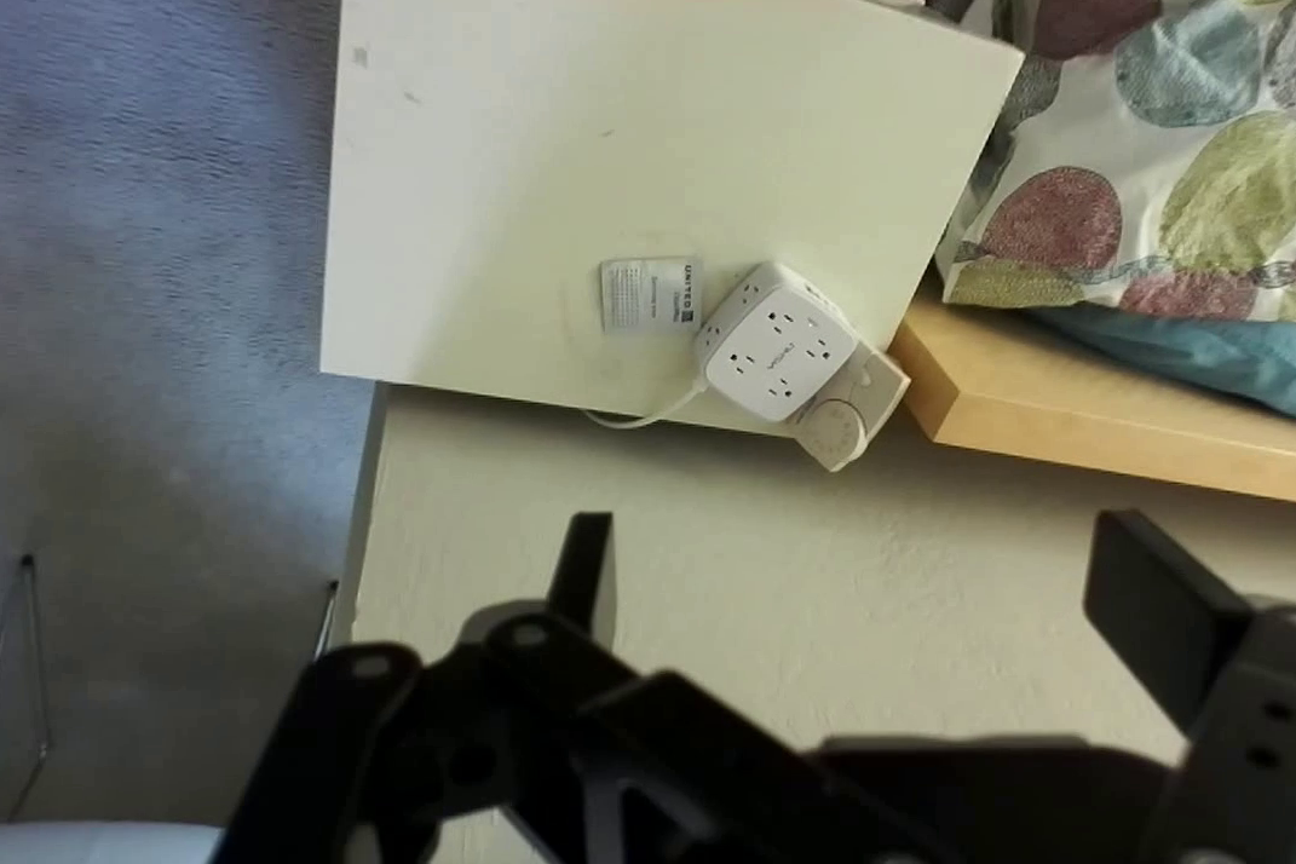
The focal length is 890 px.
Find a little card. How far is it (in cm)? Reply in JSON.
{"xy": [643, 293], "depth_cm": 69.6}
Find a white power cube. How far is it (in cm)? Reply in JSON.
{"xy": [772, 351], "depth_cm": 71.4}
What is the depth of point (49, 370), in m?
1.412
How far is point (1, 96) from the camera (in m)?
1.199
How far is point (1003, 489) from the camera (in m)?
0.875
